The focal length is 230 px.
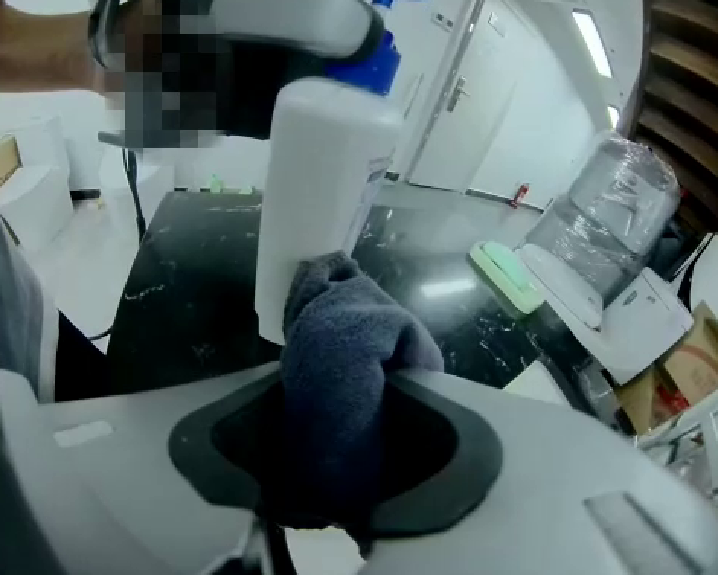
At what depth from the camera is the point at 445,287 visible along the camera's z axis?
261 millimetres

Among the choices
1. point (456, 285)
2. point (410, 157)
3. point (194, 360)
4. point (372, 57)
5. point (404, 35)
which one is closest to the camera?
point (372, 57)

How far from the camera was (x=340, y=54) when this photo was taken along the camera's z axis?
5.6 cm

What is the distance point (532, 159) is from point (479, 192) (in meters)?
1.057

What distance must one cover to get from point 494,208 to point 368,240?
3355 mm

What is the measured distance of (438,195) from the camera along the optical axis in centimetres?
237.0

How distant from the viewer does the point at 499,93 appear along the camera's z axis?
1.643 meters

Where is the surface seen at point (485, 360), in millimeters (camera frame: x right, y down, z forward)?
(120, 72, 208)

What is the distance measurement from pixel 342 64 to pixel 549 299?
0.953m

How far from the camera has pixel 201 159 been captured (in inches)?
50.78

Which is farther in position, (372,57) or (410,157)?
(410,157)

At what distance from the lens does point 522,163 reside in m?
2.579

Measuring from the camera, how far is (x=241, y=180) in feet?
5.080

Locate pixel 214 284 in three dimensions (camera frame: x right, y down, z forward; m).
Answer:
(-0.111, 0.001, 0.159)

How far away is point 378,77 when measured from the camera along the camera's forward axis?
0.066 m

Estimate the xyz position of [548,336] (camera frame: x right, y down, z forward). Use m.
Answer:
(0.249, 0.073, 0.265)

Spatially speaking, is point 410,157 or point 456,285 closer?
point 456,285

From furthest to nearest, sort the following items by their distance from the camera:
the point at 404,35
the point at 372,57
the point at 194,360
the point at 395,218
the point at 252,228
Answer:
the point at 404,35 > the point at 395,218 > the point at 252,228 > the point at 194,360 > the point at 372,57

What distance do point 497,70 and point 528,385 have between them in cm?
270.8

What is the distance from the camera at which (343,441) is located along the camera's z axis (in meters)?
0.075

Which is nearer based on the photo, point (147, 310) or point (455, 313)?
point (147, 310)

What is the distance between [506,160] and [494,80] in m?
1.156

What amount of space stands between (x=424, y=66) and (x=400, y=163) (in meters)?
0.900
